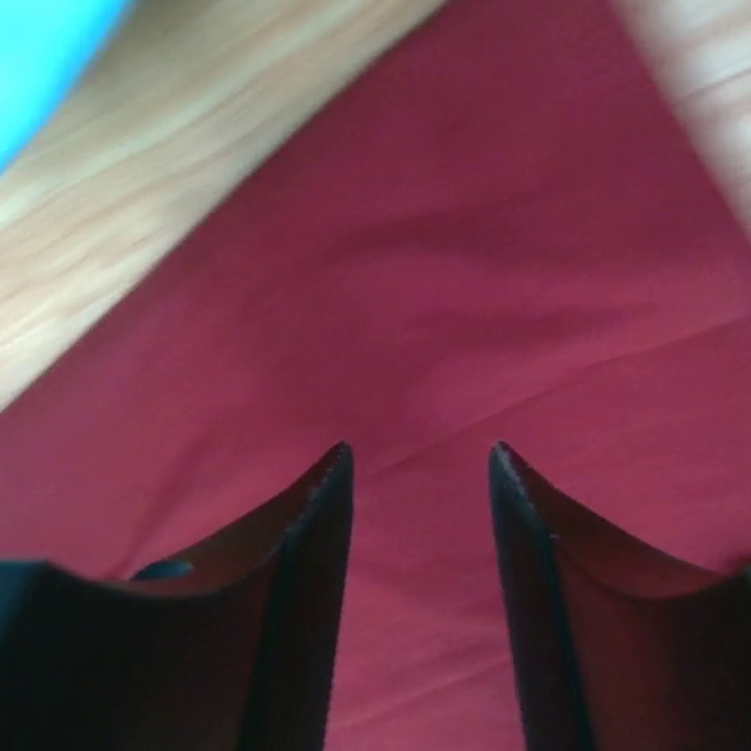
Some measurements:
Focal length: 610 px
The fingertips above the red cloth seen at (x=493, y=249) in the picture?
No.
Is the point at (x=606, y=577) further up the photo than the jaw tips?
No.
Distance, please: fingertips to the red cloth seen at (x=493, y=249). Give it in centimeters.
I'd put it at 9.4 cm.
